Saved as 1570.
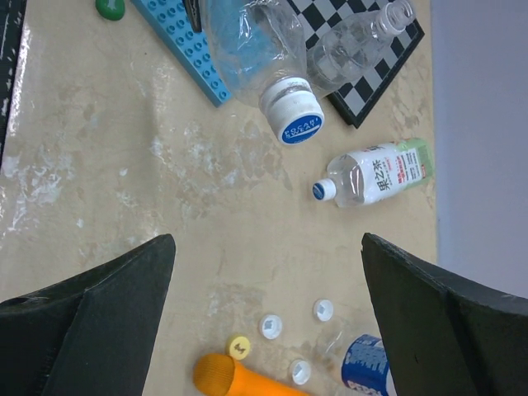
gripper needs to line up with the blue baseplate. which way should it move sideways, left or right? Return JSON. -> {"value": "left"}
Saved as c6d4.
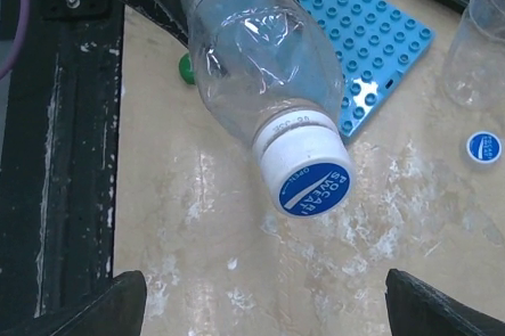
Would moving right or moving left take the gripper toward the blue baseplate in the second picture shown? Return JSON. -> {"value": "right"}
